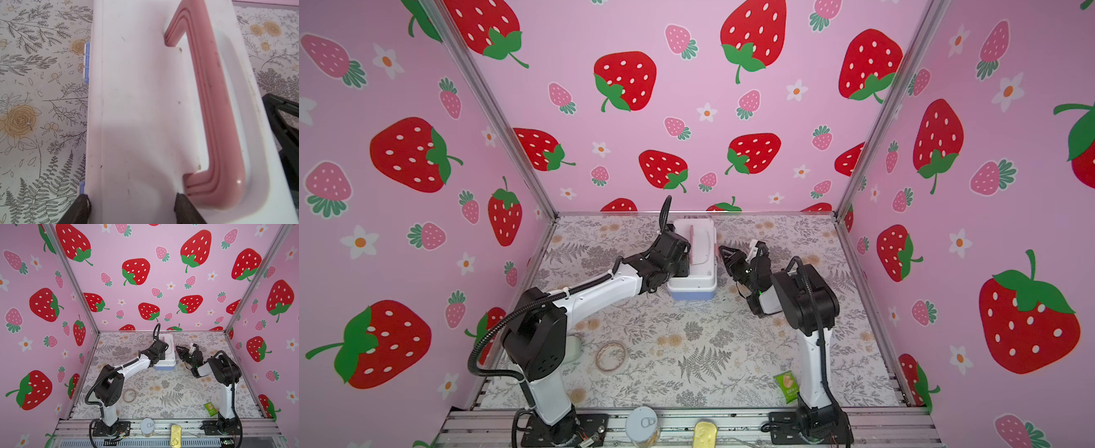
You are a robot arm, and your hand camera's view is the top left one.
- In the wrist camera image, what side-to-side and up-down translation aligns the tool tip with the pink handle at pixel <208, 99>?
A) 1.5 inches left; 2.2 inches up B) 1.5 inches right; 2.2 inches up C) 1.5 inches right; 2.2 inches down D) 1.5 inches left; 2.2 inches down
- B
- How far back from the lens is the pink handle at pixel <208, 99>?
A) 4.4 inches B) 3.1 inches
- B
